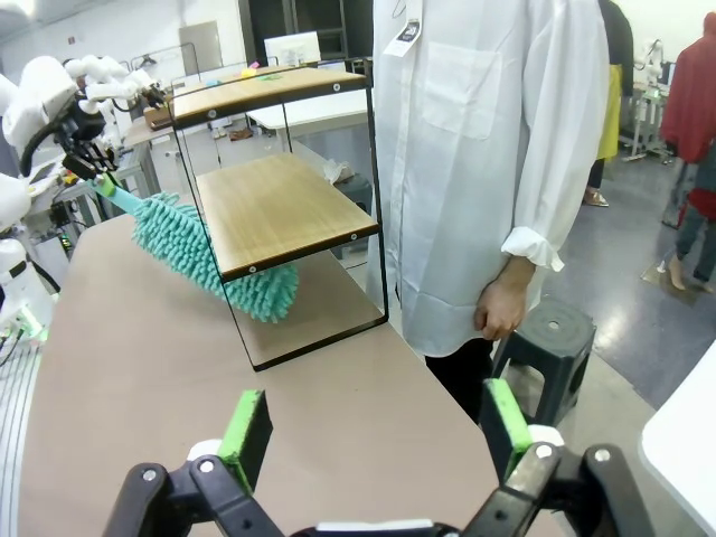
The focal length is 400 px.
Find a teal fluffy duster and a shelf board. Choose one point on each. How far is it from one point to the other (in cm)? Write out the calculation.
Teal fluffy duster: pixel (170, 229), depth ≈ 56.2 cm
Shelf board: pixel (274, 213), depth ≈ 55.1 cm
Difference in the image plane ≈ 16.8 cm
Depth difference = 56.2 - 55.1 = 1.1 cm
Distance = sqrt(difference in the image plane^2 + depth difference^2) = sqrt(16.8^2 + 1.1^2) = 16.8 cm
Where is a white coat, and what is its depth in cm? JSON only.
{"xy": [490, 109], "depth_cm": 51.5}
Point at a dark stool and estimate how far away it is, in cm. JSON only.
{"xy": [553, 341], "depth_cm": 109.7}
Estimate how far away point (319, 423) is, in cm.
45.2
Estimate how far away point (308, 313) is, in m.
0.619
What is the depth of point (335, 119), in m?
1.774
